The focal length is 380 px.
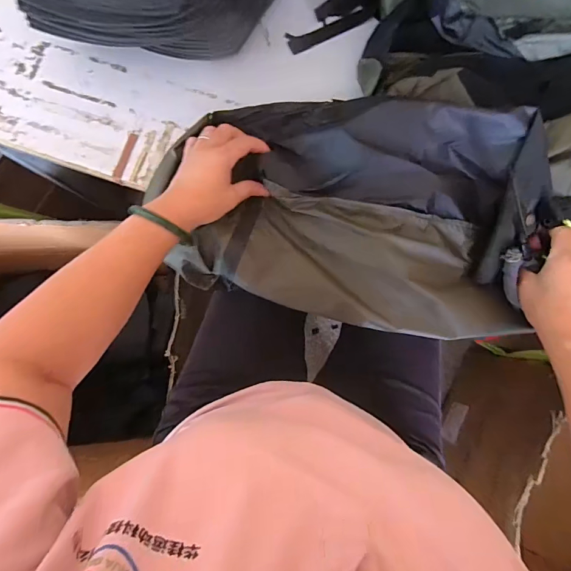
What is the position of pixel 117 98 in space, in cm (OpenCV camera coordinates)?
(-21.6, -24.4, 48.7)

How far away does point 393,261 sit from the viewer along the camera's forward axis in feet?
1.394

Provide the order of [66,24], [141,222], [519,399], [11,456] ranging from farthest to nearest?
[519,399], [66,24], [141,222], [11,456]

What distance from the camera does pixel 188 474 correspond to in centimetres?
24.5

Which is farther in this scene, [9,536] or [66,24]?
[66,24]

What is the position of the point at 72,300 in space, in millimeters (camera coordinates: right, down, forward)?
(-180, 11, 334)

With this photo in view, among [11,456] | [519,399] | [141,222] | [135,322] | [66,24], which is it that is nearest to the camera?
[11,456]

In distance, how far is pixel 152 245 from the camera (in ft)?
1.286

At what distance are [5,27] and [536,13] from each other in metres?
0.647

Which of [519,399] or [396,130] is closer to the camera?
[396,130]

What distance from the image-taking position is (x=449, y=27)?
0.422 meters

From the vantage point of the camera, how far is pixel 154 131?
48.1cm

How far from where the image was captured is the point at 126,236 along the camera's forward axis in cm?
37.6

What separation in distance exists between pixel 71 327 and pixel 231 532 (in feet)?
0.699

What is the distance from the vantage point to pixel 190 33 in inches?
16.63

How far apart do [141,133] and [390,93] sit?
1.020 feet

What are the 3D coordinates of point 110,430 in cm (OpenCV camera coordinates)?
(-40.4, 33.3, 93.3)

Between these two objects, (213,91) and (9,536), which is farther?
(213,91)

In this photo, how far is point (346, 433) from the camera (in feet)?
1.073

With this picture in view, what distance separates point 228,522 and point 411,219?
329 millimetres

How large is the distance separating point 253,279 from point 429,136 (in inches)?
9.93

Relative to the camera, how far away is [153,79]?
49.0 centimetres

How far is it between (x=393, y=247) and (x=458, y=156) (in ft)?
0.415
